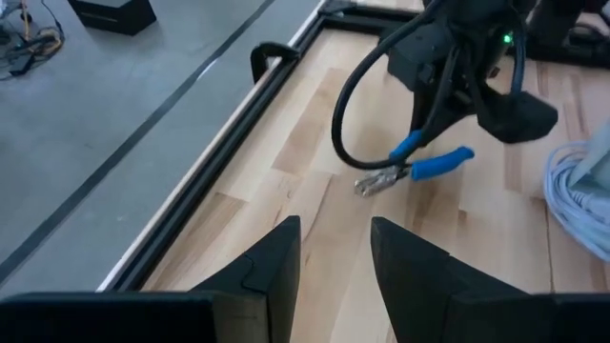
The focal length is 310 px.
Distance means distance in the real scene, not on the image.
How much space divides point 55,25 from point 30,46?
0.989 ft

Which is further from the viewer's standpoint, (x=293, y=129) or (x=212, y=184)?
(x=293, y=129)

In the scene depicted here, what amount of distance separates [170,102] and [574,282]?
193.3cm

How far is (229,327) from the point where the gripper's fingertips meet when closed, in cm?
7.2

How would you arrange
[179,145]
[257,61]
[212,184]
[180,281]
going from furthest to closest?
[179,145] > [257,61] > [212,184] > [180,281]

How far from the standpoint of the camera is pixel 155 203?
137.2 centimetres

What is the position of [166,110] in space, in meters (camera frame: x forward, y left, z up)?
(1.765, 0.812, 0.364)

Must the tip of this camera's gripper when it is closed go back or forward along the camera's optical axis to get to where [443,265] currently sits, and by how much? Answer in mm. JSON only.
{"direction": "back", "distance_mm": 40}

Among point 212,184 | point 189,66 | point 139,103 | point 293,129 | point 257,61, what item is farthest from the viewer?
point 189,66

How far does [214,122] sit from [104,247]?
790 millimetres

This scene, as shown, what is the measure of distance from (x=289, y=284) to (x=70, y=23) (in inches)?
130.84

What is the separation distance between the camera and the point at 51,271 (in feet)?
3.941

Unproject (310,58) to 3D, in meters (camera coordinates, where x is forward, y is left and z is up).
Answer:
(0.518, -0.004, 0.195)

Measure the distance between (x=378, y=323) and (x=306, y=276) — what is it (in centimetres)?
7.6

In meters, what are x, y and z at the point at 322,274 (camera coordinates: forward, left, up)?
(0.295, -0.014, -0.096)

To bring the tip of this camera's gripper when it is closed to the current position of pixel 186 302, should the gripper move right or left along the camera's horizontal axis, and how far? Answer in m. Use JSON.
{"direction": "left", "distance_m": 0.024}

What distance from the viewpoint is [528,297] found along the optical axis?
4.0cm

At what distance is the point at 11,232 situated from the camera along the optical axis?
1.323 meters

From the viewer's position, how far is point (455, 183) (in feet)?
1.151

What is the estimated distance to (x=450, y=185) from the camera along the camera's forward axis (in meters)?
0.350

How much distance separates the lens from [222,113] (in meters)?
1.717

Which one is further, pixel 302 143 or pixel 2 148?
pixel 2 148

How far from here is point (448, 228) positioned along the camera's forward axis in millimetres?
318

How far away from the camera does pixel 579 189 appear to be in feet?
1.003

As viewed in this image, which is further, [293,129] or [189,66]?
[189,66]

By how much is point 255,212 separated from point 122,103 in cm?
188.3

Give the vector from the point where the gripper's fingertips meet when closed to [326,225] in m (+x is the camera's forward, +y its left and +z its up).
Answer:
(0.218, -0.010, -0.035)
